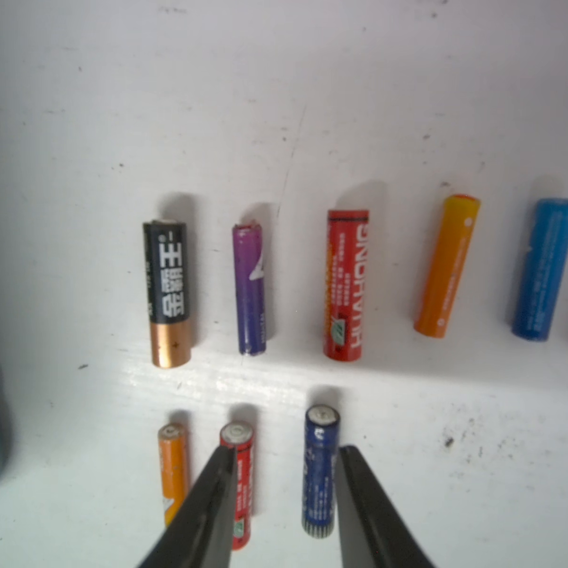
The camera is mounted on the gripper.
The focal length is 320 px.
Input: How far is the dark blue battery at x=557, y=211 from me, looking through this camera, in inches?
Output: 3.7
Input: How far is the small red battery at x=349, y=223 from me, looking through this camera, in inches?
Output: 3.8
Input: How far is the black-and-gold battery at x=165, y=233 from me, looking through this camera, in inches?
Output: 4.0
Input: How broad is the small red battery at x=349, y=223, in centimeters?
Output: 1.2
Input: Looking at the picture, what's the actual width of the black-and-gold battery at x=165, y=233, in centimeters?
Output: 1.3
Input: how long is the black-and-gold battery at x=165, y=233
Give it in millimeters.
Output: 47
